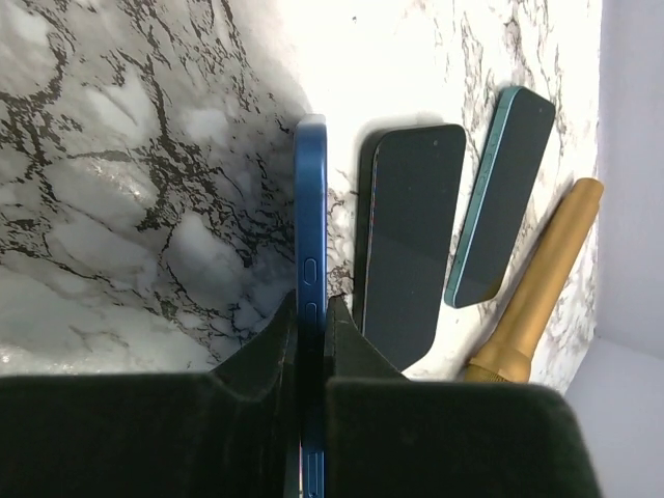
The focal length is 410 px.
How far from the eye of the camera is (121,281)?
0.413 feet

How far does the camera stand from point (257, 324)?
0.170 meters

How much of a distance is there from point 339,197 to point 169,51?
0.288 ft

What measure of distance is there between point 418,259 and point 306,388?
12.5cm

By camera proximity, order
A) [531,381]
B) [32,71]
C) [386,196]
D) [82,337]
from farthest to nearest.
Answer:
[531,381] → [386,196] → [82,337] → [32,71]

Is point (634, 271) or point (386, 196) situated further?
point (634, 271)

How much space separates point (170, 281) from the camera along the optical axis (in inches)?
5.40

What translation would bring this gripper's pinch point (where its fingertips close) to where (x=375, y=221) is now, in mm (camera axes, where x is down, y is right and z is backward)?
(-34, 25, -37)

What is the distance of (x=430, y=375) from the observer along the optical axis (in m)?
0.300

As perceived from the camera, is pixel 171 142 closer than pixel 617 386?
Yes

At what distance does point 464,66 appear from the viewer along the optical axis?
0.212 meters

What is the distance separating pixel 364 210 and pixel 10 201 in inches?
5.00

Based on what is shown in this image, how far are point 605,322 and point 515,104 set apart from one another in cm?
62.8

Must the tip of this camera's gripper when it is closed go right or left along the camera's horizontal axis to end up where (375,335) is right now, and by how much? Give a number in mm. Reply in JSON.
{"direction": "right", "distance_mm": 28}

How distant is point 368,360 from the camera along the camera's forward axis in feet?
0.284

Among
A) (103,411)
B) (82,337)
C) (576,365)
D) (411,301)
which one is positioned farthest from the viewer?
(576,365)

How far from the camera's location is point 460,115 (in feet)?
0.733

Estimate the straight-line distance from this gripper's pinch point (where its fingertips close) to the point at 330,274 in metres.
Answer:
0.042

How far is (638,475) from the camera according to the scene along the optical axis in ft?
2.071

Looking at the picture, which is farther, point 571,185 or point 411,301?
point 571,185

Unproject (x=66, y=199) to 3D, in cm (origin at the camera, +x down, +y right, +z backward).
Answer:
(-1.5, -7.3, -10.9)

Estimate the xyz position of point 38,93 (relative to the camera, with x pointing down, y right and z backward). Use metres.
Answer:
(-0.039, -0.072, -0.098)

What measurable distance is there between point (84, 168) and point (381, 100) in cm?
12.0

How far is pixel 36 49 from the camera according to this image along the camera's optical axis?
0.313ft

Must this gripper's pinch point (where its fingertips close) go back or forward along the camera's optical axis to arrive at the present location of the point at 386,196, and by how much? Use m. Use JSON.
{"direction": "forward", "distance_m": 0.037}

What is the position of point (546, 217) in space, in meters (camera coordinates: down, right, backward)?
(-0.033, 0.192, -0.367)

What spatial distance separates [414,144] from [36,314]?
0.157 m
